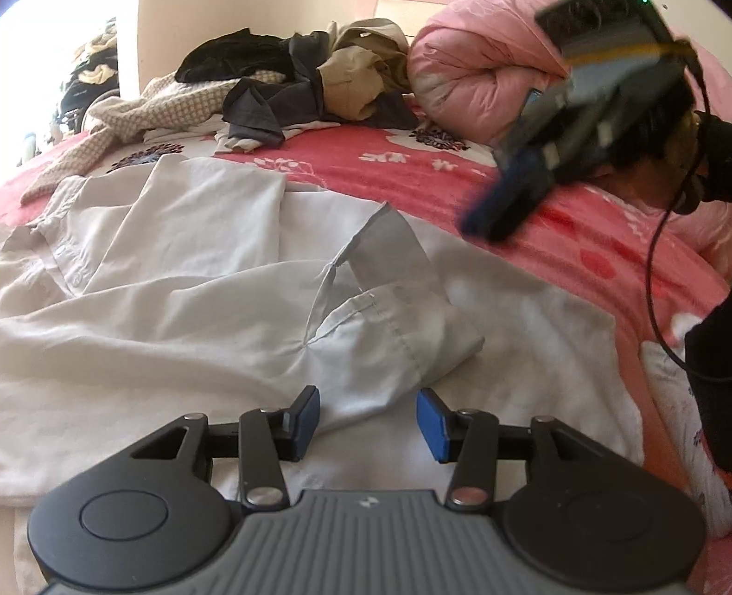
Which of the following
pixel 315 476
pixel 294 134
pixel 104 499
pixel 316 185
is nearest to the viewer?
pixel 104 499

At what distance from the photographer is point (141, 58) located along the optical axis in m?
1.230

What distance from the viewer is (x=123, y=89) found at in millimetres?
1381

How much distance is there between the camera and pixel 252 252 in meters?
0.233

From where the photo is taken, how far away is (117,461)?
0.193ft

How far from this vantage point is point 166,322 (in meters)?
0.183

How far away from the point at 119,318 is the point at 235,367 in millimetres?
95

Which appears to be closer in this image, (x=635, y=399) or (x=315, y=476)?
(x=315, y=476)

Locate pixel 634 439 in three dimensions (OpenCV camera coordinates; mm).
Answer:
(173, 88, 159)

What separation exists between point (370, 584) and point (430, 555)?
11 mm

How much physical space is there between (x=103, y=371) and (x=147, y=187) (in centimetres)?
20.2

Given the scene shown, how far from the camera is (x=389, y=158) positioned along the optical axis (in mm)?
415

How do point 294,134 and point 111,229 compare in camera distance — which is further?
point 294,134

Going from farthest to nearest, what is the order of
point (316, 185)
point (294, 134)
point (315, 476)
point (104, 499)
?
1. point (294, 134)
2. point (316, 185)
3. point (315, 476)
4. point (104, 499)

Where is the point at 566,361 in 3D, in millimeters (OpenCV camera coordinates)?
(129, 40, 195)

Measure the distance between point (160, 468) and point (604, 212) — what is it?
0.552m

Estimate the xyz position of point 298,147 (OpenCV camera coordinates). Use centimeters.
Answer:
(-9.1, -20.3, 43.4)

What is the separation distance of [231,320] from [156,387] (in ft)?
0.194

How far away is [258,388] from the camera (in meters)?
0.163

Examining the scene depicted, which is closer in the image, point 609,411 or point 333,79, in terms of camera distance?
point 609,411

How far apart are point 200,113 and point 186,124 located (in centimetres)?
3.3

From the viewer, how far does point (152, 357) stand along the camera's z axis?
16.5 cm

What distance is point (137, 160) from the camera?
418 mm
